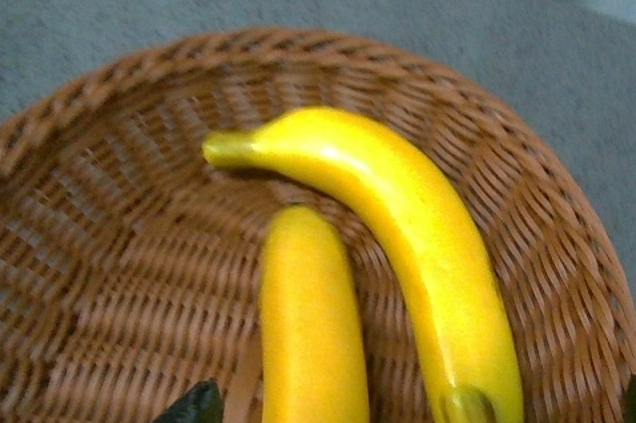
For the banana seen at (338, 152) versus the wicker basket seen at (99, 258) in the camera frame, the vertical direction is up.
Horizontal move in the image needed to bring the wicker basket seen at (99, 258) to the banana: right.
